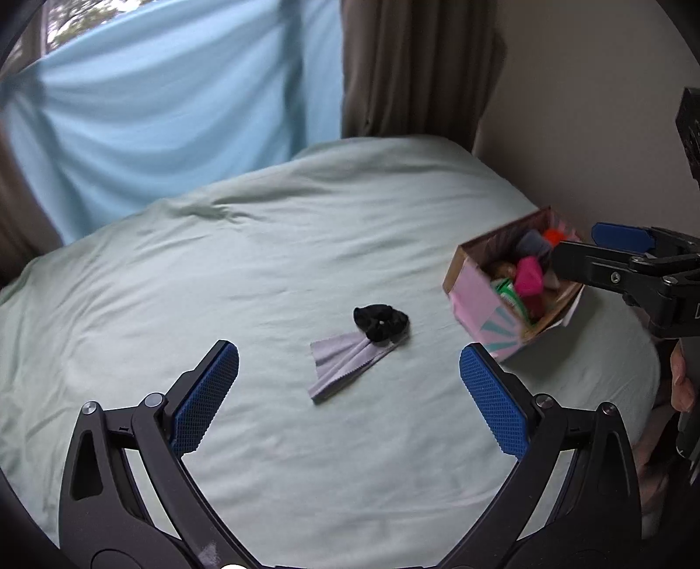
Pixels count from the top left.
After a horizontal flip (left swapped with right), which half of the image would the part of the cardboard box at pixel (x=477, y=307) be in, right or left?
Left.
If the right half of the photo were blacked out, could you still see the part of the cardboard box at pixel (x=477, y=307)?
No.
